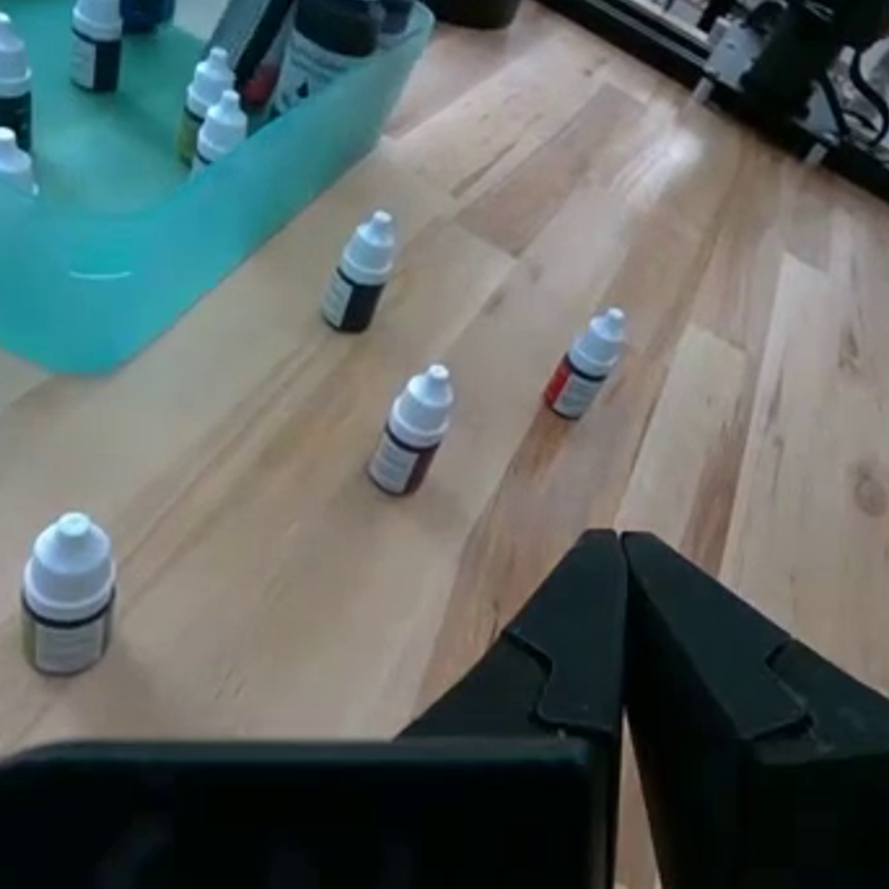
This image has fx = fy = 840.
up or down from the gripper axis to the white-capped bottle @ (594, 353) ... down
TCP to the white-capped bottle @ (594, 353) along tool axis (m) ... 0.22
